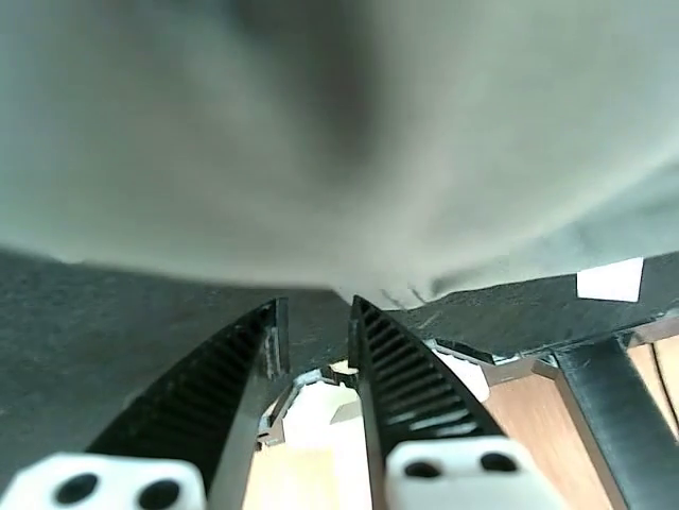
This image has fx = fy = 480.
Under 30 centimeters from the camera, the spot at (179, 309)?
Yes.
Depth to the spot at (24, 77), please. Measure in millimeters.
104 millimeters.
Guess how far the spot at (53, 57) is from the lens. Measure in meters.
0.103 meters.
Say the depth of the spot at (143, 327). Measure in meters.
0.175 meters.
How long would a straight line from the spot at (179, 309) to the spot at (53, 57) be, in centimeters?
9.3 centimeters.
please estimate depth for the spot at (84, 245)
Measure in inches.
5.6 inches.
